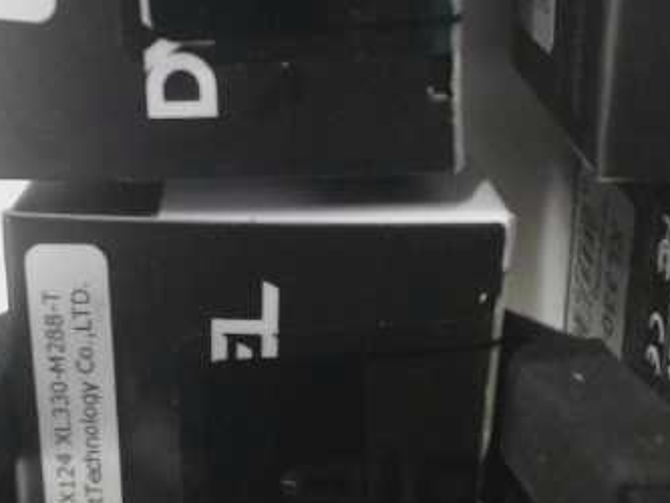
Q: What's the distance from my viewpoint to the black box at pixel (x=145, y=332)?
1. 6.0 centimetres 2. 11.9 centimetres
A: 2.
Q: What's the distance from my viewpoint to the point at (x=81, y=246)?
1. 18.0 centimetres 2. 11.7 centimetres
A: 2.
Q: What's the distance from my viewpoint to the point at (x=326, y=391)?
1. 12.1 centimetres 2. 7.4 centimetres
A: 1.
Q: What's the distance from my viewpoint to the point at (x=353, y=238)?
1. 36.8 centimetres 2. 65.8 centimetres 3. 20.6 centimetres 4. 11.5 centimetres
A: 4.
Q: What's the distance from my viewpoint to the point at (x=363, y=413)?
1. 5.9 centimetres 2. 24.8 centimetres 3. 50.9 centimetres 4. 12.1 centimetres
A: 4.
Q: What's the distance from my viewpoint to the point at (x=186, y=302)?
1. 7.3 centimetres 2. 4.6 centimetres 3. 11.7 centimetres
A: 3.
